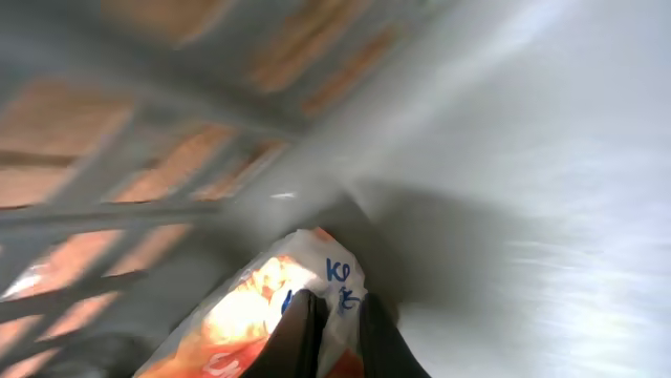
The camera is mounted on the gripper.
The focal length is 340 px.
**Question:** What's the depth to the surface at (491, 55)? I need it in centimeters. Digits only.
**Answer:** 9.1

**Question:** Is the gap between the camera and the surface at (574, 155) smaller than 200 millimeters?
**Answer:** Yes

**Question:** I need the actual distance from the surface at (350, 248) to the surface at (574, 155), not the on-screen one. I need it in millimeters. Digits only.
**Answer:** 67

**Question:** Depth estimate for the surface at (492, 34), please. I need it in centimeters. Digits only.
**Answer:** 9.1

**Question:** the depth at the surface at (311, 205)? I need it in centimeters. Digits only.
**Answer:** 11.0

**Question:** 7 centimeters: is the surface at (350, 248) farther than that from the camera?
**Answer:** Yes

